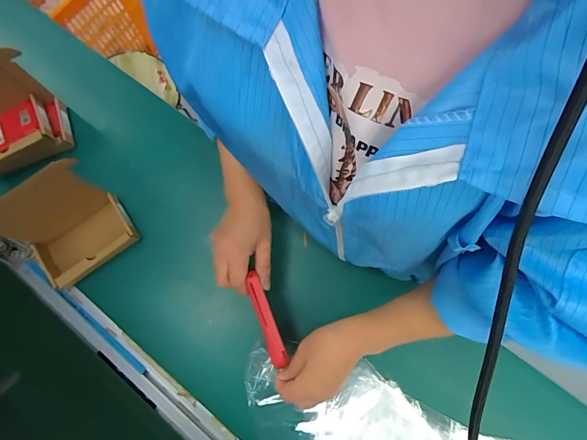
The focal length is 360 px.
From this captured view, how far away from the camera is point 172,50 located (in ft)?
0.848

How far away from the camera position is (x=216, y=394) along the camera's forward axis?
19.02 inches

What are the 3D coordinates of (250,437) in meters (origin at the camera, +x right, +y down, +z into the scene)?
(-0.055, 0.280, 0.463)

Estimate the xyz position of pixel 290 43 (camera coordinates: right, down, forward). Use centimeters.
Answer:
(-0.2, -9.0, 18.5)

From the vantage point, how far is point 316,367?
0.393 m

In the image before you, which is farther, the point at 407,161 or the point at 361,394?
the point at 361,394

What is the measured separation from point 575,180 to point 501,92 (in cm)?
4.4

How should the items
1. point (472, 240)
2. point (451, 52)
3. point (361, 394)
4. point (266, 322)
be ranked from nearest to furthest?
1. point (451, 52)
2. point (472, 240)
3. point (266, 322)
4. point (361, 394)

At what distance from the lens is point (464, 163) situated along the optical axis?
162 mm

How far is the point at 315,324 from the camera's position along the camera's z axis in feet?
1.584

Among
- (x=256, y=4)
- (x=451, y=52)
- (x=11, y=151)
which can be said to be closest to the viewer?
(x=451, y=52)

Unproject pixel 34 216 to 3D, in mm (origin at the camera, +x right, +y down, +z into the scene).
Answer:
(-336, -5, 455)

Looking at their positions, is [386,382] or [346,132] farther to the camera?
[386,382]

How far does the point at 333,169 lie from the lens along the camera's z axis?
0.772 ft

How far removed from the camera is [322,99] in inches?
7.95

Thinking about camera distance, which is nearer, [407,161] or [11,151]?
[407,161]

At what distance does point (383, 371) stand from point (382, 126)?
0.381m

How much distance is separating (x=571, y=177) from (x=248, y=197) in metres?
0.326

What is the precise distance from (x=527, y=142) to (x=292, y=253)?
0.373 meters

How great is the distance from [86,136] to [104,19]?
1.069 metres

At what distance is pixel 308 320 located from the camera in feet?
1.585

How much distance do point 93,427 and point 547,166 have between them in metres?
0.665

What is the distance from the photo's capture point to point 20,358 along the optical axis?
21.49 inches
